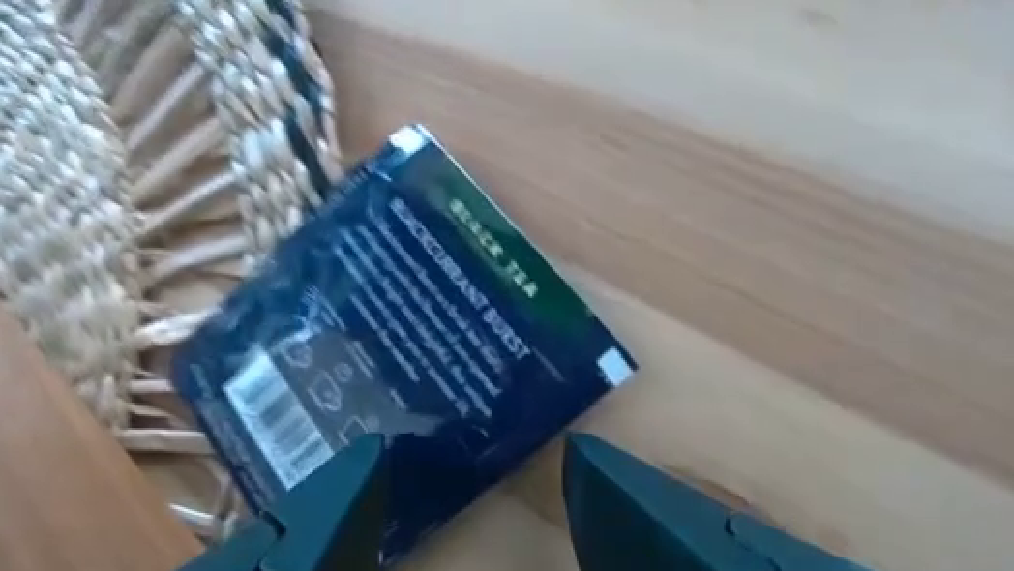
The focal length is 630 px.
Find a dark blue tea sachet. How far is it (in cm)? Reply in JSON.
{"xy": [397, 331], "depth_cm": 11.9}
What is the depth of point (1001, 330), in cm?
9.7
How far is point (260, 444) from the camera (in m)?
0.128
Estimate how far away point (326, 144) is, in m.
0.144
